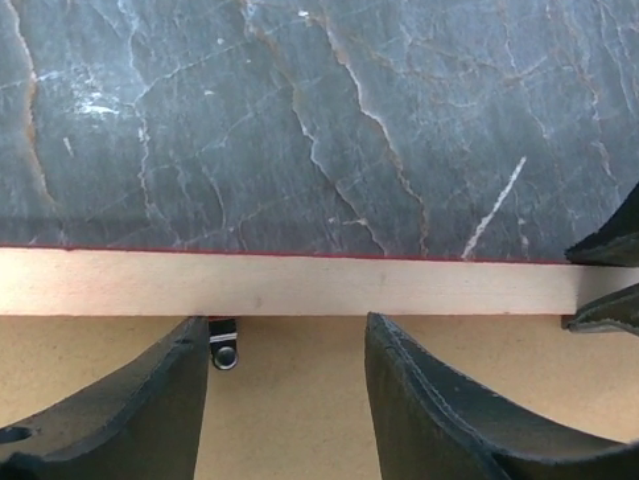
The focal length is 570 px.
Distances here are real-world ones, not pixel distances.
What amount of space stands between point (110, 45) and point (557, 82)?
0.145 m

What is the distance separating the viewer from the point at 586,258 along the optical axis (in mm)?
181

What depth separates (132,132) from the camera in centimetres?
15.5

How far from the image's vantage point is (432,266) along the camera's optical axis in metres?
0.164

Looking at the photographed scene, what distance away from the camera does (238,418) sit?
0.516ft

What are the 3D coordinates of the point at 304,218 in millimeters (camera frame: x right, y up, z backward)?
(-5, 6, -172)

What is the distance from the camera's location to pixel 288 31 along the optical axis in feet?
0.551

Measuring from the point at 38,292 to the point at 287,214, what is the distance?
7.2 centimetres

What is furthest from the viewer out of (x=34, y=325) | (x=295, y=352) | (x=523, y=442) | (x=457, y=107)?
(x=457, y=107)

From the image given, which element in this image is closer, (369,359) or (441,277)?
(369,359)

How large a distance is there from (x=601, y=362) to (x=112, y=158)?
0.562ft

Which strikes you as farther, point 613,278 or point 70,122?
point 613,278

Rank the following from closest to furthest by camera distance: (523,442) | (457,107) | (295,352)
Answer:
(523,442) → (295,352) → (457,107)

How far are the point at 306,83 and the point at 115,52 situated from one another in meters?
0.054

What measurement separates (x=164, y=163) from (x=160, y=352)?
0.213 feet

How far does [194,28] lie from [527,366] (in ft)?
0.479

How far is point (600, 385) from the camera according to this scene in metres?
0.198

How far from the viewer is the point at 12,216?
5.74 inches

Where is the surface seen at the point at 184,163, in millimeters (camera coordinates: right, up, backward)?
(-38, 21, -160)

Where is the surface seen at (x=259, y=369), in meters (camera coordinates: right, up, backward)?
(-0.017, -0.036, -0.159)

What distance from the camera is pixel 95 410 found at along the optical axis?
3.21 inches

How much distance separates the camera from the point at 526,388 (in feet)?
0.616

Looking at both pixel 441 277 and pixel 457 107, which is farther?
pixel 457 107
